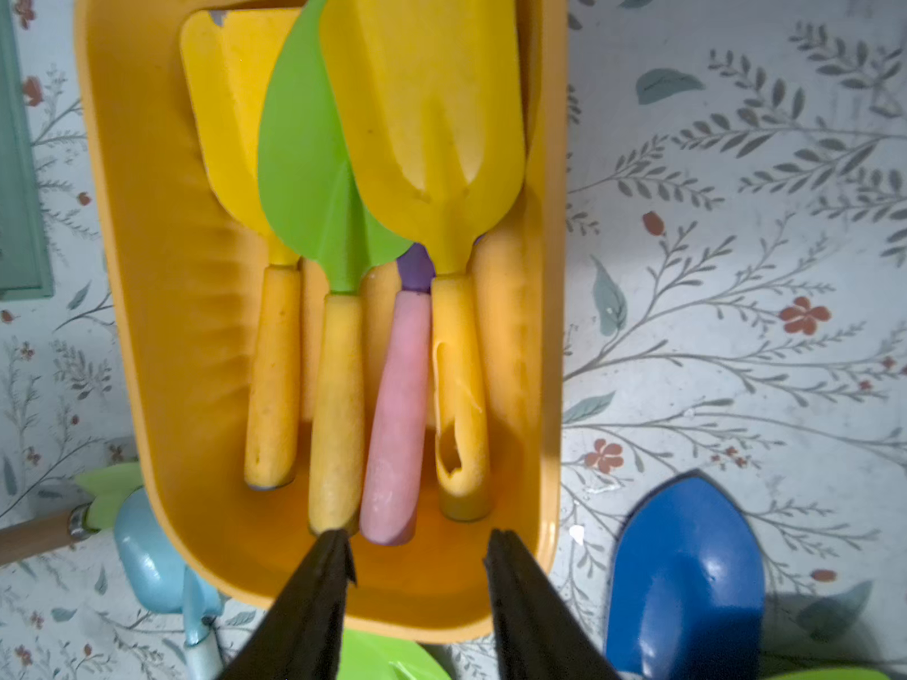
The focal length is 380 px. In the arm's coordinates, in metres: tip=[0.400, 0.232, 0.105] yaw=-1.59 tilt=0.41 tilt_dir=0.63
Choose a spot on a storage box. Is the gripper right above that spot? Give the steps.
Storage box: pixel (159, 306)
Going straight down, the gripper lands at: (467, 433)
Offset right in the image ~ -0.132 m
Offset up in the image ~ 0.051 m
Image right, in the arm's axes = (cos(yaw), sin(yaw)) = (cos(-1.59), sin(-1.59)) = (-0.019, -1.000)
Image up, in the arm's axes = (-sin(yaw), cos(yaw)) = (1.000, -0.019)
Move = offset right * image right + offset up * image up = -0.132 * (-0.019, -1.000) + 0.051 * (1.000, -0.019) = (0.054, 0.131) m
Goal = tip + move = (0.400, 0.232) + (0.054, 0.131) = (0.454, 0.363) m
Length of the move = sqrt(0.054**2 + 0.131**2) = 0.142 m
Lined up (within 0.02 m)? 0.142 >= 0.02, so no
